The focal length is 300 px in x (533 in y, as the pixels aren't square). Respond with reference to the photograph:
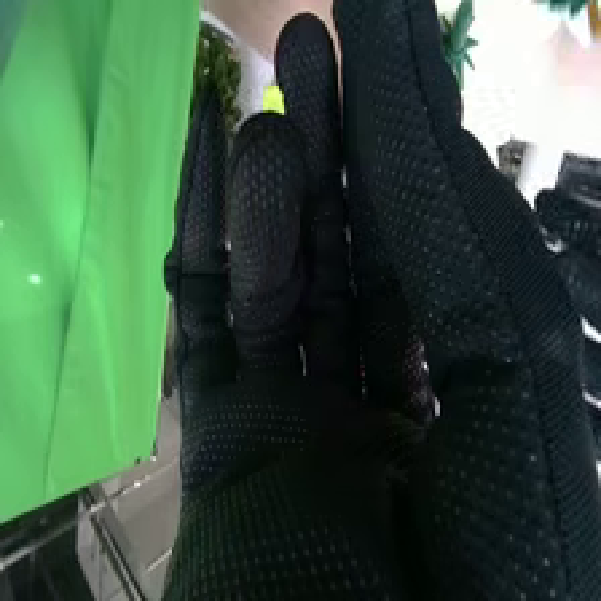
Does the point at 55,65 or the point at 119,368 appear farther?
the point at 119,368

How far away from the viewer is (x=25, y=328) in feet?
3.157

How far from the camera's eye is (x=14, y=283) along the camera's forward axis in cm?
91.3

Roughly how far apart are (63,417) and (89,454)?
6.07 inches

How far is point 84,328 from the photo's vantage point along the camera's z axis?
1104 millimetres

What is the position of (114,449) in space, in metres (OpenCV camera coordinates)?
(-0.810, 0.364, 1.283)

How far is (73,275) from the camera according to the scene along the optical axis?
1.040 meters

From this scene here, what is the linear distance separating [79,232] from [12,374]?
0.316m

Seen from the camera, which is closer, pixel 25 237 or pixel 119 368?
pixel 25 237

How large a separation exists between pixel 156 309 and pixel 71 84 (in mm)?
558

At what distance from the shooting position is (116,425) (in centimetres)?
126.6

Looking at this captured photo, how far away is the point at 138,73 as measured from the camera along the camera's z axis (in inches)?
42.35

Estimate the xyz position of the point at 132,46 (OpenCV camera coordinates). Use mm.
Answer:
(-596, -492, 1048)

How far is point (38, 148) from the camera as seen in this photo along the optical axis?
88.1 centimetres

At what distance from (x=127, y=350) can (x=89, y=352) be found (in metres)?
0.128

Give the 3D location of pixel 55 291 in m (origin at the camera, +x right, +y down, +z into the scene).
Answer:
(-0.832, -0.013, 1.004)

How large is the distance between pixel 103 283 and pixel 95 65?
0.417 metres

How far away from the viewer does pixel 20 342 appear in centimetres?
95.8

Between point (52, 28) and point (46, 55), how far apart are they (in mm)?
45

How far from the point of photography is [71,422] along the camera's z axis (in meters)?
1.124
